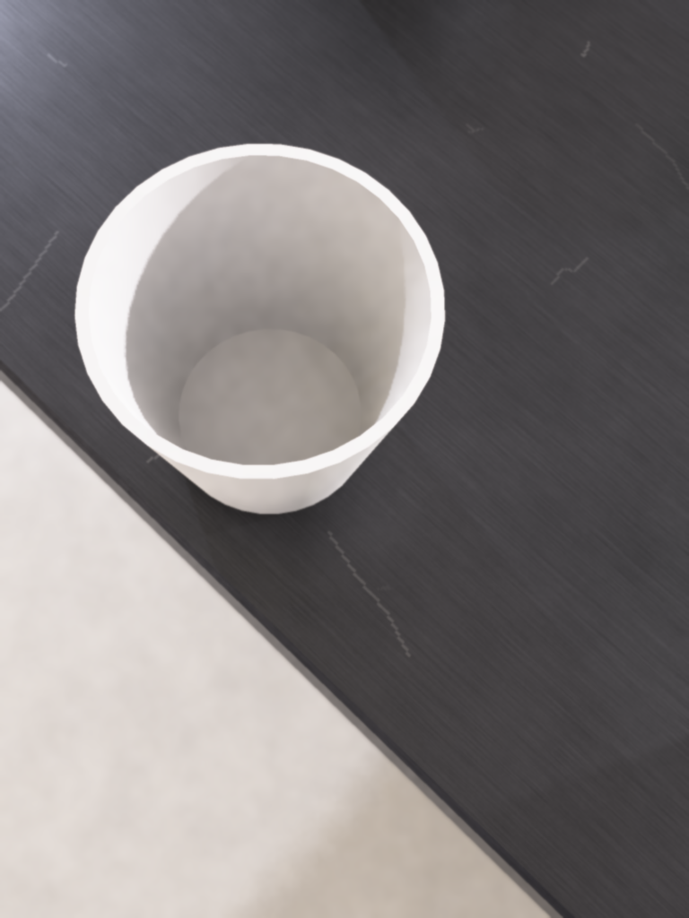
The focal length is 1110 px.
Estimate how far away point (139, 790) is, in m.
1.09
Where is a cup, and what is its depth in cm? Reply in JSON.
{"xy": [260, 320], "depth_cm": 32.3}
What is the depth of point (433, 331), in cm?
25.1
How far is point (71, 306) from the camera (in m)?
0.33
